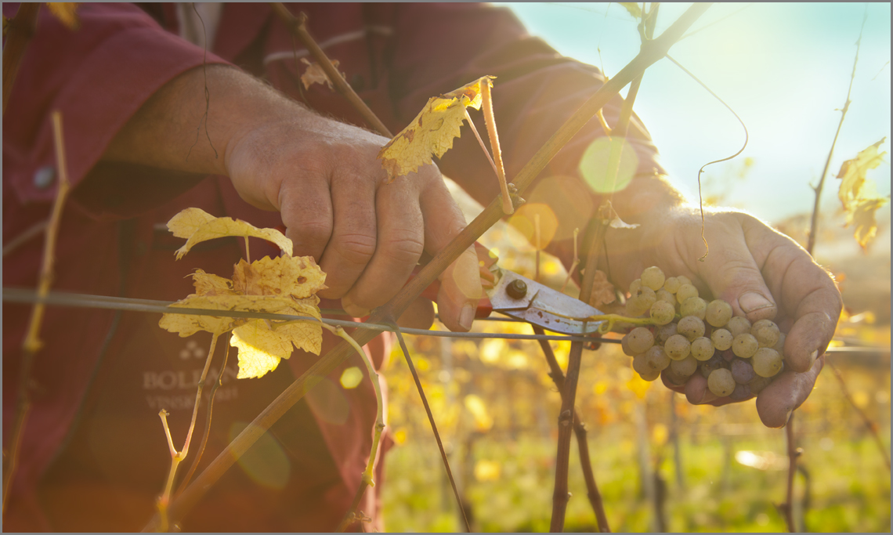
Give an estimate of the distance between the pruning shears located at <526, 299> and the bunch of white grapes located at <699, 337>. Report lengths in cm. 9.4 centimetres
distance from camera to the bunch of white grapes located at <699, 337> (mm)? 304 millimetres
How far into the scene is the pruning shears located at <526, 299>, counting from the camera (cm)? 35.2 centimetres
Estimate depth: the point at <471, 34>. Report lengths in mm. 516 millimetres
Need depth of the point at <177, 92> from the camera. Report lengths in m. 0.322 metres
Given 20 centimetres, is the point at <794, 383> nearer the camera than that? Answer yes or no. No
